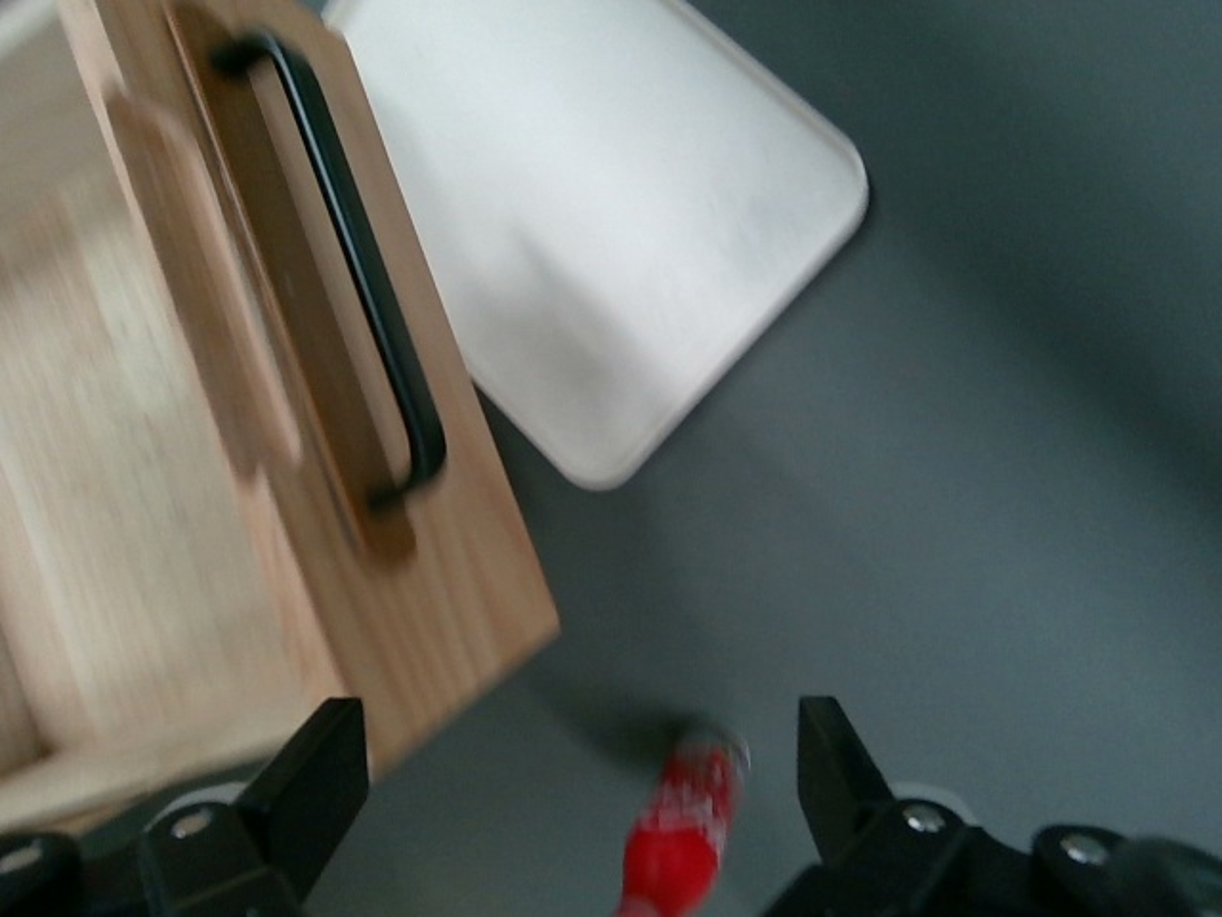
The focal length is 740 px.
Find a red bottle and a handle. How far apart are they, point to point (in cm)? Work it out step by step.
Red bottle: at (676, 841), depth ≈ 38.3 cm
Handle: at (243, 52), depth ≈ 24.6 cm
Gap in the image plane ≈ 37.2 cm
Depth gap = 38.3 − 24.6 = 13.7 cm
Straight-line distance = √(gap in the image plane² + depth gap²) = √(37.2² + 13.7²) = 39.6 cm
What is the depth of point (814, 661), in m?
0.473
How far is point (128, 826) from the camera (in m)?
0.281
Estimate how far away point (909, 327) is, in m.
0.431
